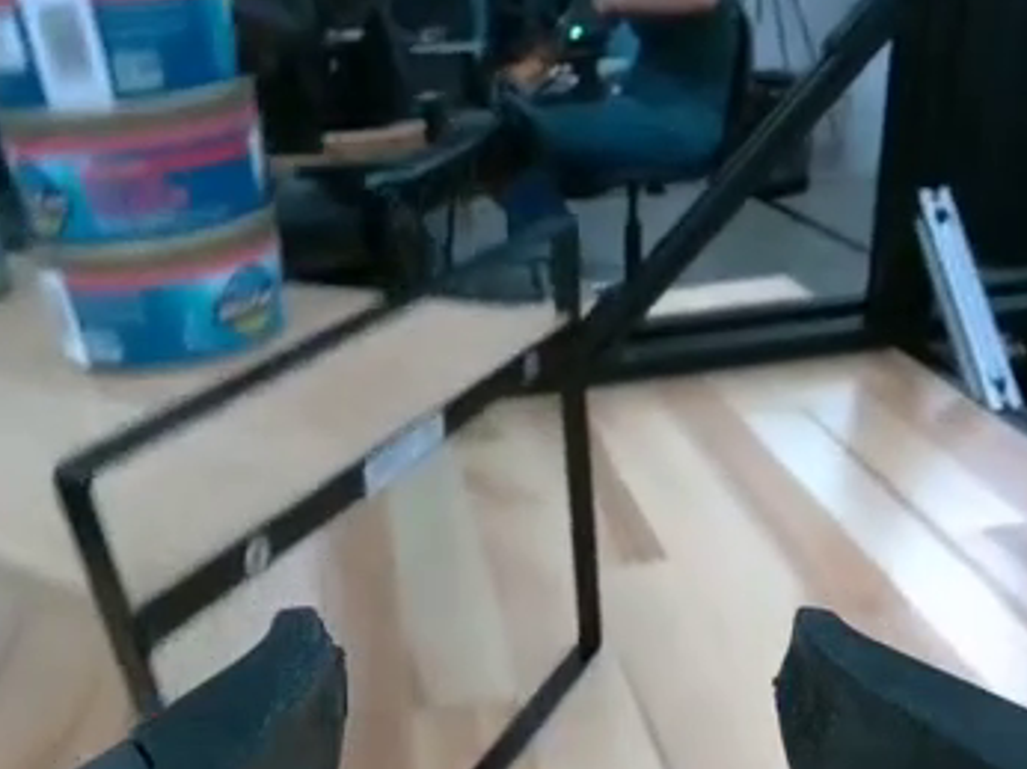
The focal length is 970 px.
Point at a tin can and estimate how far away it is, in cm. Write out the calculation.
Position in the image: (167, 304)
Edges: (59, 319), (281, 277)
Apparent size = √((281 − 59)² + (319 − 277)²) = 226 px
Actual size ≈ 7.6 cm
Depth = focal length × actual size / apparent size = 970 × 7.6 / 226 = 32.6 cm
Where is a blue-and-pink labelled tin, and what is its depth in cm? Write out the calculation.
Position in the image: (140, 173)
Edges: (22, 187), (260, 151)
Apparent size = √((260 − 22)² + (187 − 151)²) = 241 px
Actual size ≈ 7.5 cm
Depth = focal length × actual size / apparent size = 970 × 7.5 / 241 = 30.2 cm
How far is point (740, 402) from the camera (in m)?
0.617
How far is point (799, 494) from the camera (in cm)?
50.8
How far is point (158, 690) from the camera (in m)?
0.211
